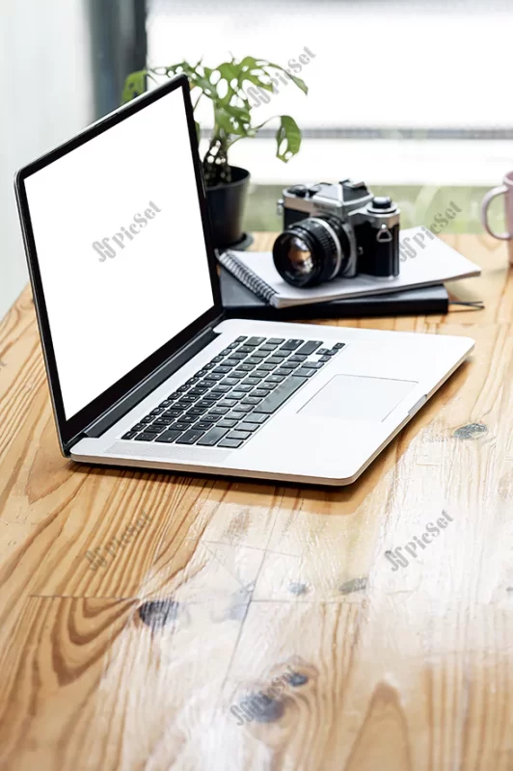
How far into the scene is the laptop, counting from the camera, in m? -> 1.50 m.
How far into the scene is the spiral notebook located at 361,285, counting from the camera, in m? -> 1.64 m.
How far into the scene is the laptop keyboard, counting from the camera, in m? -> 1.42 m.
